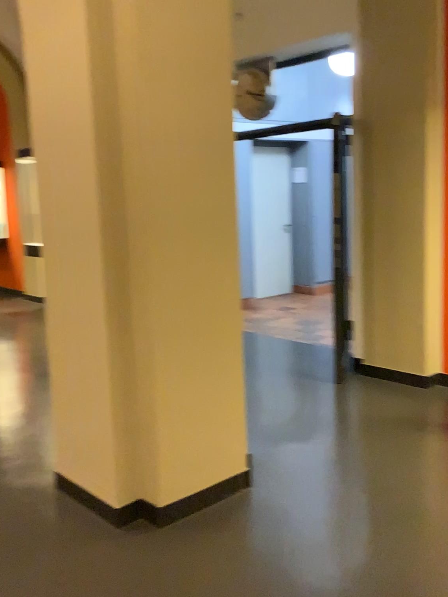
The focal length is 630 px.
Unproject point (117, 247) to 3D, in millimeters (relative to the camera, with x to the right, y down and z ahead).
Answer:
(-457, -218, 2699)

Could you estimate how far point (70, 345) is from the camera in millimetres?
3024

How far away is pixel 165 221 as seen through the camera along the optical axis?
2663 mm

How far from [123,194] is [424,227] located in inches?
100

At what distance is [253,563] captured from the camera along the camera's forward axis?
2505 millimetres

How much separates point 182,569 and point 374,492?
1034 mm

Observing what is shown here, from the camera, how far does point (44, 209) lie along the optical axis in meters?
3.05

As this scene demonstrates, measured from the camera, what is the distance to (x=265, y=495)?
3050 millimetres

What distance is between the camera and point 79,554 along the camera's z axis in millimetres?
2598

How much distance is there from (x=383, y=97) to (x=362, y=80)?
0.74ft

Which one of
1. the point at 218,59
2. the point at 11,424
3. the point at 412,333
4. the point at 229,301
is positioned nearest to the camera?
the point at 218,59

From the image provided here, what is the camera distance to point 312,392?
4552 mm

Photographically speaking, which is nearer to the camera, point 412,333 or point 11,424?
point 11,424

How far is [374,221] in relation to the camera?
4.70m

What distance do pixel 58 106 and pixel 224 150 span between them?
0.76 m

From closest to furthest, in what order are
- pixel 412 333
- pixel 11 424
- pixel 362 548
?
pixel 362 548
pixel 11 424
pixel 412 333

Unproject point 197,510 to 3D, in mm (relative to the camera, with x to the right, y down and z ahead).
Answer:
(-121, 963, 2910)

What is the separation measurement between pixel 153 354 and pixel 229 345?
0.43 metres

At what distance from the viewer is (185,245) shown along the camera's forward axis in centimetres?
274

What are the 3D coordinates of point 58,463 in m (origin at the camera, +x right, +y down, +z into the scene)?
(-0.85, 0.84, 3.26)

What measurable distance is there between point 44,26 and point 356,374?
11.1 feet

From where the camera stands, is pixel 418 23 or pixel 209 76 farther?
pixel 418 23

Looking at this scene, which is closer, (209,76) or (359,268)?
(209,76)
